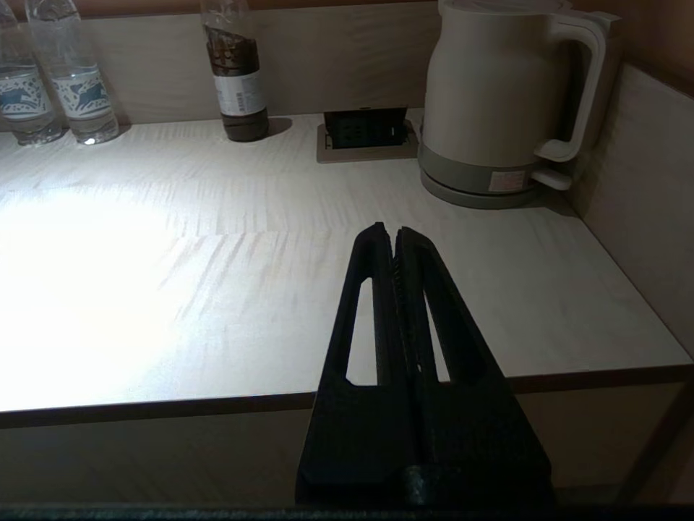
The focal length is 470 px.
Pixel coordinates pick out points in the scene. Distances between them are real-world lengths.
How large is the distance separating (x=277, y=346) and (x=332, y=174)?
0.275 metres

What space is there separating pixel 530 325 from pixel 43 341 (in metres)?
0.385

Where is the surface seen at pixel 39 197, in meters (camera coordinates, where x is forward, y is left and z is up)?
(0.567, 0.366, 0.075)

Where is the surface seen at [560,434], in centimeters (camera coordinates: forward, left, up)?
(36.8, -17.1, -13.9)

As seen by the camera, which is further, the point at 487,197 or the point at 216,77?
the point at 216,77

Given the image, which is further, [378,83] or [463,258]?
[378,83]

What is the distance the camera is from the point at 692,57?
33.2 cm

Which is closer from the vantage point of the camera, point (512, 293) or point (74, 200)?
point (512, 293)

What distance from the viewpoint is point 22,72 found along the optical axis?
64.3 centimetres

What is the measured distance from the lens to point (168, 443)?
349 mm

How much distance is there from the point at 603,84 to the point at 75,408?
475mm

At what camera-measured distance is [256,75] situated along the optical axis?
0.623m

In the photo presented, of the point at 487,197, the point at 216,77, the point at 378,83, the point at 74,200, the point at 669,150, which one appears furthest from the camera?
the point at 378,83

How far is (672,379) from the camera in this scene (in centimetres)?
33.6

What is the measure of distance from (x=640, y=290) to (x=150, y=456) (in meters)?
0.416

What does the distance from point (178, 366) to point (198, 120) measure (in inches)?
19.75

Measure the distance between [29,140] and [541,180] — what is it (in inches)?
27.52

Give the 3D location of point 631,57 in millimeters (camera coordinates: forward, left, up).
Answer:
(385, -239, 170)

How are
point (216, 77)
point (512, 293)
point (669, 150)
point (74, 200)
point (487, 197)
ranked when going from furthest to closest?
point (216, 77), point (74, 200), point (487, 197), point (512, 293), point (669, 150)

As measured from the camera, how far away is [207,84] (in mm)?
703

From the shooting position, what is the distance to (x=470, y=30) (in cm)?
41.1

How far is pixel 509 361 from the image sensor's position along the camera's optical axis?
339 mm

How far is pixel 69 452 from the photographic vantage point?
349 mm
